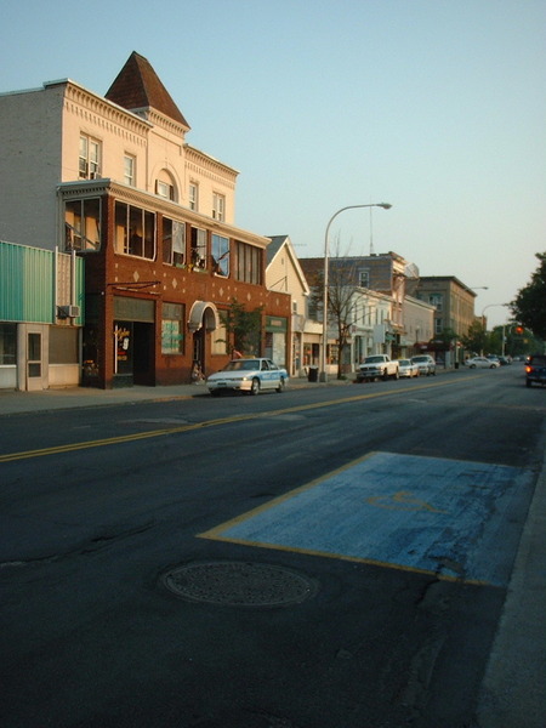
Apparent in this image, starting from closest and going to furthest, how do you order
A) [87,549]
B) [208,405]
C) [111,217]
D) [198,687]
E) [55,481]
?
1. [198,687]
2. [87,549]
3. [55,481]
4. [208,405]
5. [111,217]

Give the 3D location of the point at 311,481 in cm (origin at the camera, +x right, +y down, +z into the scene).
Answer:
(49, 151, 925)

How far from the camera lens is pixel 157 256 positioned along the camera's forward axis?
105ft

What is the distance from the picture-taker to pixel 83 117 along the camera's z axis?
2922cm

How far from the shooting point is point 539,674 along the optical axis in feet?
12.9

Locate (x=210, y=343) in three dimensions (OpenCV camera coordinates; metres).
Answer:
(-3.22, -1.03, 36.84)

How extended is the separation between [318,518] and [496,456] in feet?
19.7

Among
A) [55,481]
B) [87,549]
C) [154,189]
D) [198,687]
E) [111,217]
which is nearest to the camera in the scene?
[198,687]

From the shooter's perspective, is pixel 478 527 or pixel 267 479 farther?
pixel 267 479

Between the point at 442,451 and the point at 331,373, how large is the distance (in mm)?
44268

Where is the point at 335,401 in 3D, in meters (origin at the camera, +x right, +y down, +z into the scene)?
(2.08, 1.23, 23.77)

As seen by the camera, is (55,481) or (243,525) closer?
(243,525)

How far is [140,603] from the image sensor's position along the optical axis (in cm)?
471

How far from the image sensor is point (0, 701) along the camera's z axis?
341 centimetres

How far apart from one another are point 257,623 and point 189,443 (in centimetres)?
825

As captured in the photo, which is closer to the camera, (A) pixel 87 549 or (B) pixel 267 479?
(A) pixel 87 549

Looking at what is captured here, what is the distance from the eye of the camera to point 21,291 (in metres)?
24.9

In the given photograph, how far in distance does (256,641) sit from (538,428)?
47.6ft

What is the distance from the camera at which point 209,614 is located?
15.0ft

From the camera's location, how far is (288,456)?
11.3 metres

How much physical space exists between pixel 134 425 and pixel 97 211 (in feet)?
51.7

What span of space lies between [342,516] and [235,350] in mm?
30391

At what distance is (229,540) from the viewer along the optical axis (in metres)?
6.31
